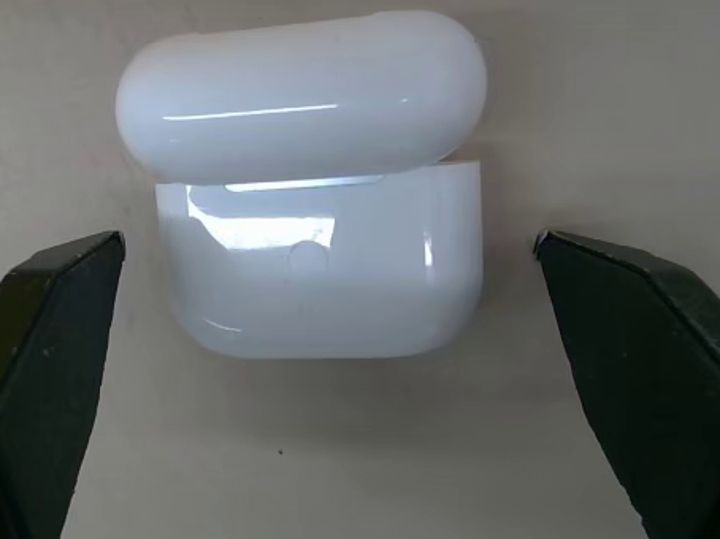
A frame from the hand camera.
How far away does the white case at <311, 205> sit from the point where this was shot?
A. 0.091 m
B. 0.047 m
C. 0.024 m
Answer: A.
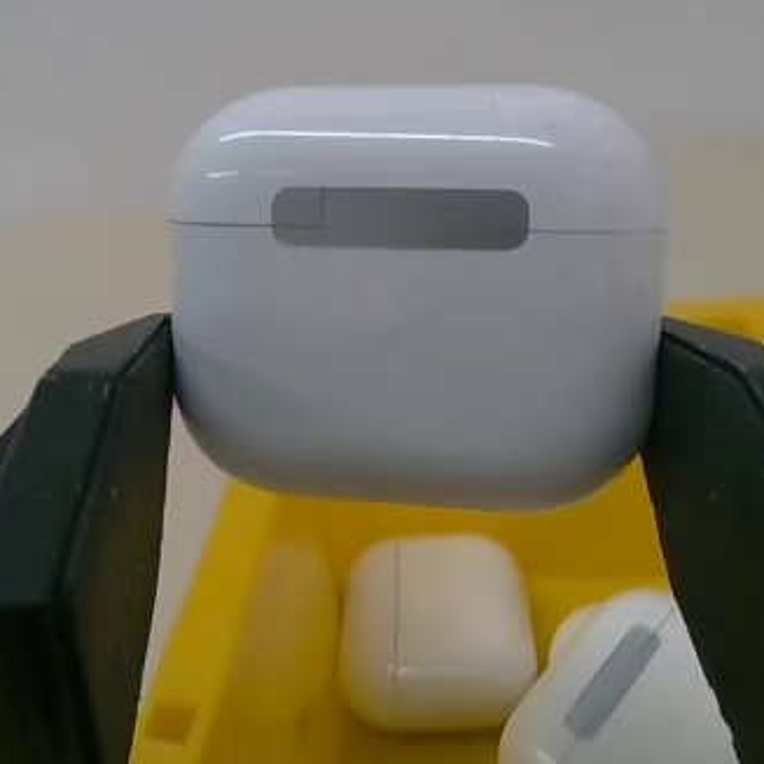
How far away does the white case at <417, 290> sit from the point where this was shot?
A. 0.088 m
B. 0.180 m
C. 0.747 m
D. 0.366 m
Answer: A.
